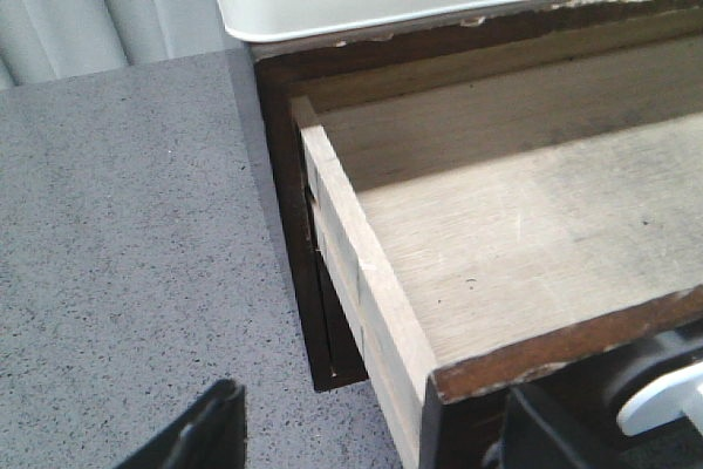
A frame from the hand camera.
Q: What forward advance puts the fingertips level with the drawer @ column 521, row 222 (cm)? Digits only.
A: 16.1
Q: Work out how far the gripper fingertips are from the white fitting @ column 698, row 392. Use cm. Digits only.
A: 10.1
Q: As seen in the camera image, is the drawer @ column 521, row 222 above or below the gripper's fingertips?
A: above
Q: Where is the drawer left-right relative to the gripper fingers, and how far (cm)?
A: 7.1 to the right
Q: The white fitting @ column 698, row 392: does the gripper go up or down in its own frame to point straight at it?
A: down
